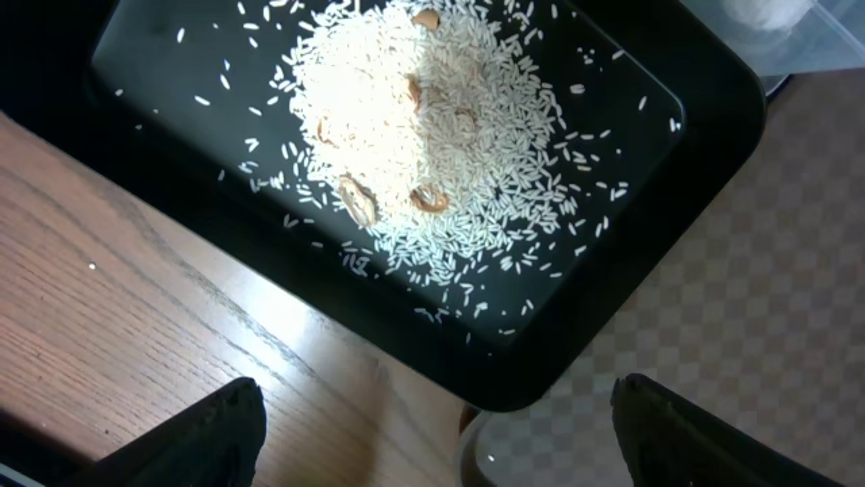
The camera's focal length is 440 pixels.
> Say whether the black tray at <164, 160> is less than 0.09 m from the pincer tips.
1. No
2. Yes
1
